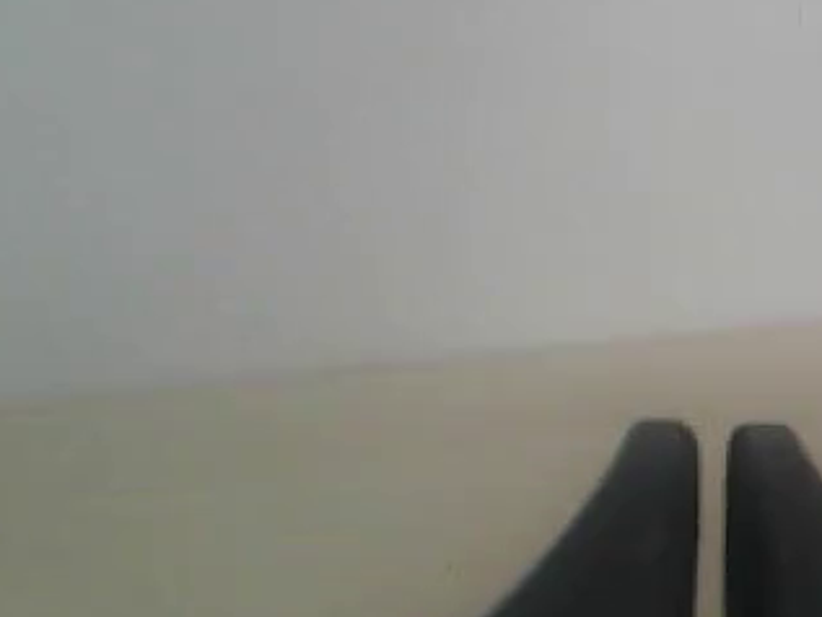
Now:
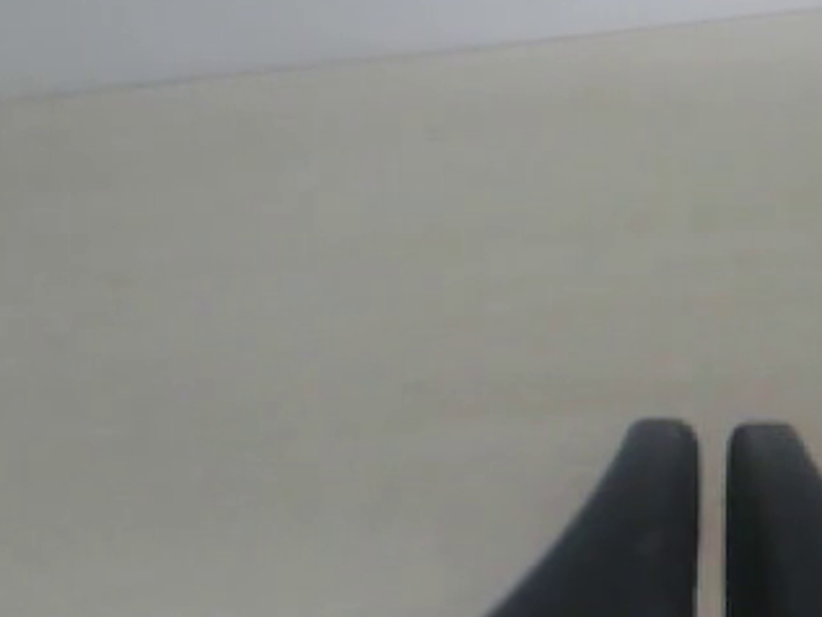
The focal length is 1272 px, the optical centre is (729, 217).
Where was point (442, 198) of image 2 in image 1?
[468, 507]
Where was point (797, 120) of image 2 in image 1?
[814, 432]
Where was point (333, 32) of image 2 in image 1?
[371, 338]
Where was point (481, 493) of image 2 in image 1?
out of view
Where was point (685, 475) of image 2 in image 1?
on the gripper
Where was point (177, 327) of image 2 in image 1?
out of view
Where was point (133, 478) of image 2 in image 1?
out of view
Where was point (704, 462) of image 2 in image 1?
on the gripper
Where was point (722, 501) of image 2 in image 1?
on the gripper
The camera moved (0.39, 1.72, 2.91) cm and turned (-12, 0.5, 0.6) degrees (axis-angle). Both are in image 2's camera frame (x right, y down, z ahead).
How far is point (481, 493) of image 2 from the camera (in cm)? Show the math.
Same point in image 1: out of view, so can't triangulate
Depth ~ 38.7 cm
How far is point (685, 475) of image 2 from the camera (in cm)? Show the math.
Same point in image 1: it moves with the camera, so can't triangulate
Depth ~ 10.1 cm
